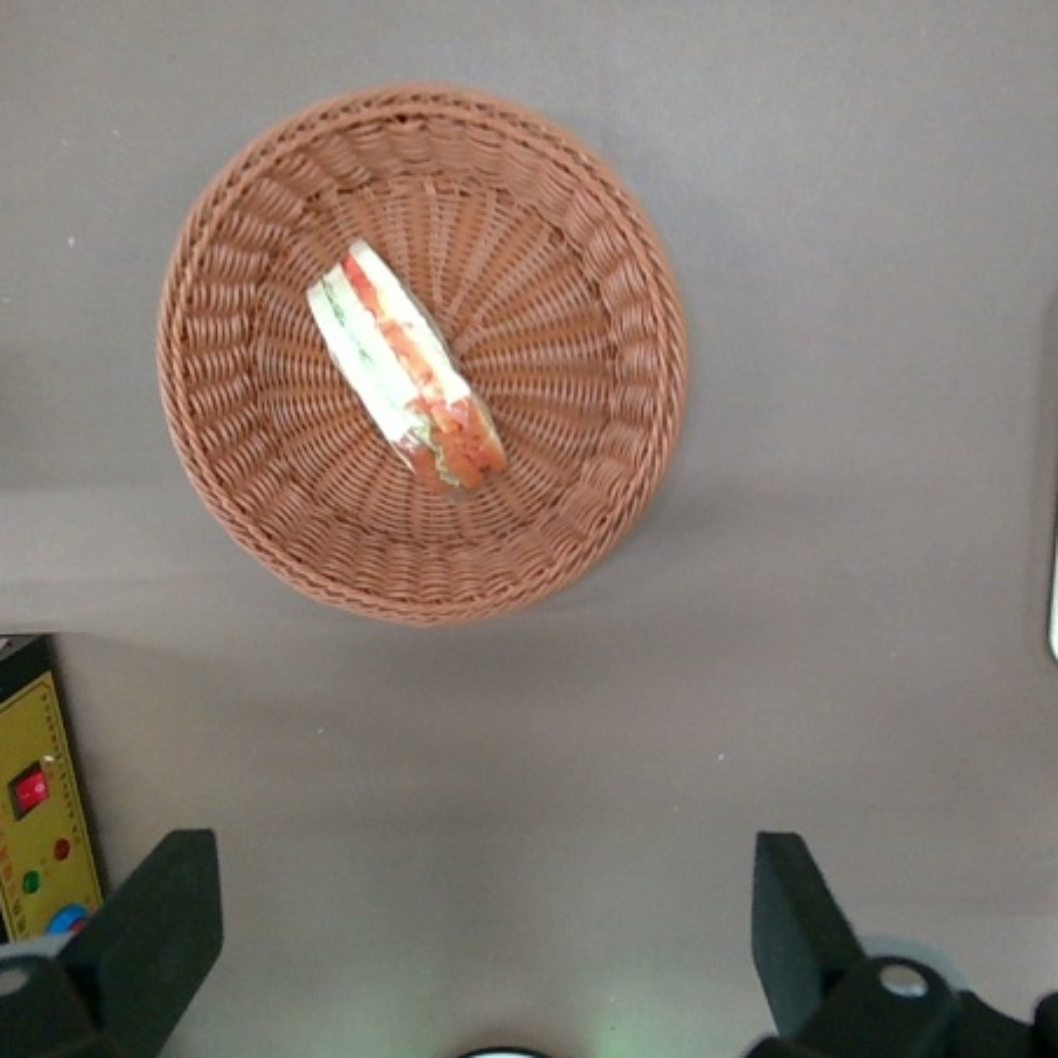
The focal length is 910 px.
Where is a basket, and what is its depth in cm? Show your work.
Pixel: (525, 249)
Edge pixels: (422, 87), (422, 623)
Span in pixels = 623 - 87 = 536 px
Real span: about 29.3 cm
Depth = focal length * real span / span in pixels = 910 * 29.3 / 536 = 49.7 cm
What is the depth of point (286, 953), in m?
0.68
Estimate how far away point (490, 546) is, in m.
0.57
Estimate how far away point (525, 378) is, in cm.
54.7
